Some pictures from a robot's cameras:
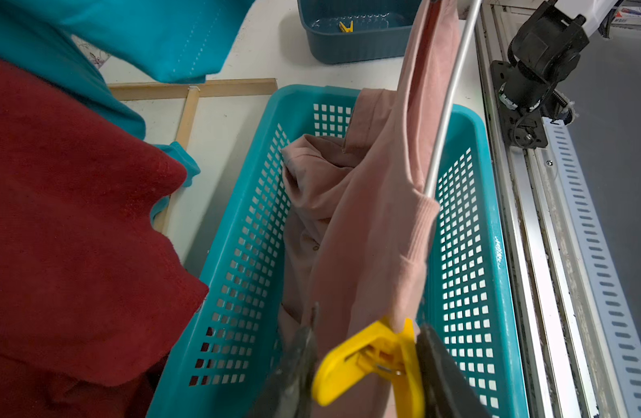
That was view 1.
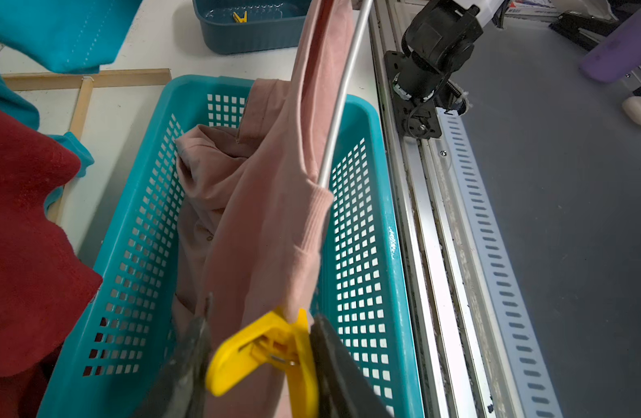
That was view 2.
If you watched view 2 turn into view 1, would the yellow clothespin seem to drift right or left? Right
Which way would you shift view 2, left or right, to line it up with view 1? Right
